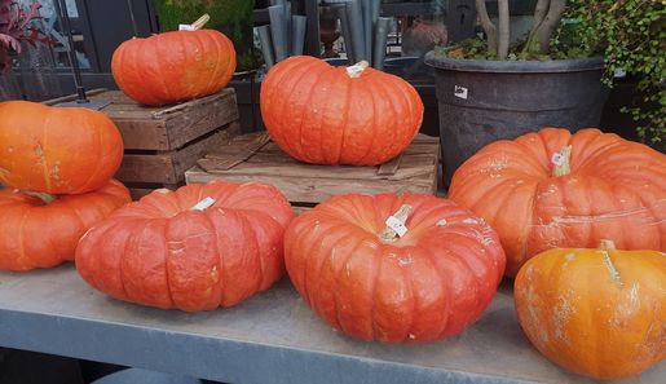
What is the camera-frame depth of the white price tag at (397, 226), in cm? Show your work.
Edges: (388, 217), (405, 233)
Physical span across the line of sight ~ 4.5 cm
Span in pixels = sqrt((405 - 388)**2 + (233 - 217)**2) = 23 px
Focal length ~ 480 px
Distance = focal length * physical span / span in pixels = 480 * 4.5 / 23 = 93.9 cm
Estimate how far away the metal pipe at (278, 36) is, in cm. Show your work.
Edges: (276, 4), (282, 60)
Physical span across the line of sight ~ 23.0 cm
Span in pixels = sqrt((282 - 276)**2 + (60 - 4)**2) = 56 px
Distance = focal length * physical span / span in pixels = 480 * 23.0 / 56 = 197.1 cm
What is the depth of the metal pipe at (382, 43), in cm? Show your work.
Edges: (385, 17), (375, 68)
Physical span across the line of sight ~ 20.6 cm
Span in pixels = sqrt((385 - 375)**2 + (68 - 17)**2) = 52 px
Distance = focal length * physical span / span in pixels = 480 * 20.6 / 52 = 190.2 cm
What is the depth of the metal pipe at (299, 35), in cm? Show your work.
Edges: (299, 15), (298, 55)
Physical span across the line of sight ~ 16.9 cm
Span in pixels = sqrt((299 - 298)**2 + (55 - 15)**2) = 40 px
Distance = focal length * physical span / span in pixels = 480 * 16.9 / 40 = 202.8 cm
